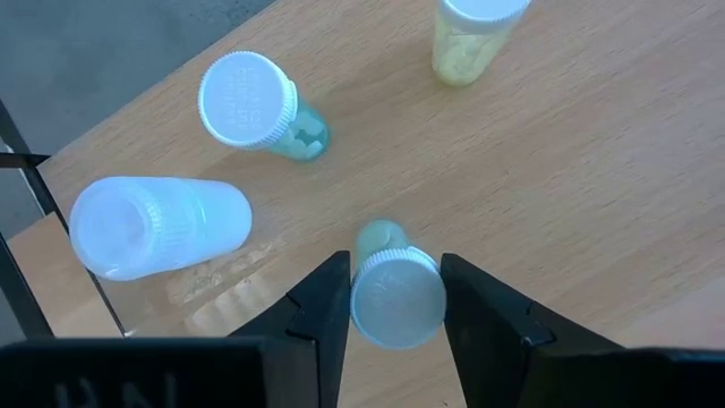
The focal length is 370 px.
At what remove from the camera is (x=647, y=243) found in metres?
0.145

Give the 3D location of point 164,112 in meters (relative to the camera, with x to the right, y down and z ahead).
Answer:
(-0.093, -0.044, 0.168)

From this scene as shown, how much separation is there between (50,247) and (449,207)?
15.33 inches

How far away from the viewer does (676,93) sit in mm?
142

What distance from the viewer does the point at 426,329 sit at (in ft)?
0.321

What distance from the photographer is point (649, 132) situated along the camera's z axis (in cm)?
14.3

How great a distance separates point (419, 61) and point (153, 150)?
12.7cm

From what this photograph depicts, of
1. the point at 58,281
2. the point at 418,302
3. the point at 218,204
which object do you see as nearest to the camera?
the point at 418,302

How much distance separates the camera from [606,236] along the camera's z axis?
14.7 centimetres

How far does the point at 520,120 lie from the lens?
149mm

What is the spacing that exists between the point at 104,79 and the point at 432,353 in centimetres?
155.2

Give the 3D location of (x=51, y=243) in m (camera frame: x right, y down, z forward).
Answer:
(-0.300, 0.034, 0.346)

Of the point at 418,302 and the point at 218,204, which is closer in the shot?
the point at 418,302

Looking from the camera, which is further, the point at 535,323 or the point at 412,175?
the point at 412,175

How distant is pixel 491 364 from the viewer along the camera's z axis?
70 millimetres

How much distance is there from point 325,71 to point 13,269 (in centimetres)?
14.9

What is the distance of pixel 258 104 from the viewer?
10.0 cm

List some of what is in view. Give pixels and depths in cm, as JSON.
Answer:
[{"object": "green bottle", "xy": [394, 291], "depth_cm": 9.7}]
